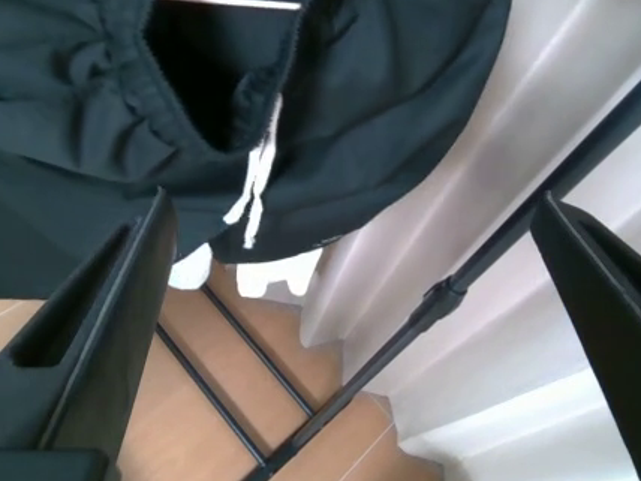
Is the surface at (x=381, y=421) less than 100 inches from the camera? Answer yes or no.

yes

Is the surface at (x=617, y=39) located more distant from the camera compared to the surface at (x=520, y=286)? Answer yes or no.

no

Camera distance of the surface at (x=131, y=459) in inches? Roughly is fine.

42 inches

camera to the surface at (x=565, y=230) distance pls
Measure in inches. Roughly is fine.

5 inches

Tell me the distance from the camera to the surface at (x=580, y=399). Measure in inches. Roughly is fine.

29 inches

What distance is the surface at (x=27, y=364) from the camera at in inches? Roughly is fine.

3 inches

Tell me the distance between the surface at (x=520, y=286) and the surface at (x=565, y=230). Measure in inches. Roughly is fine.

28 inches

